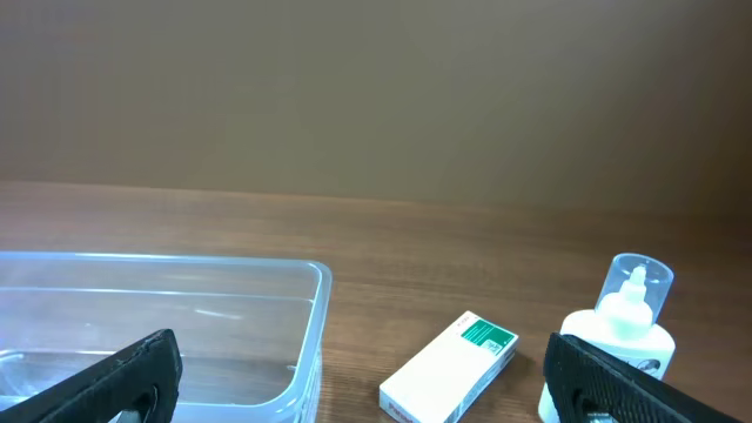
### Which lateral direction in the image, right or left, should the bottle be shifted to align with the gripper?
left

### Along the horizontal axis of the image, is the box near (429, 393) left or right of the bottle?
left

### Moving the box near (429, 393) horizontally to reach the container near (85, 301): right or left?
left

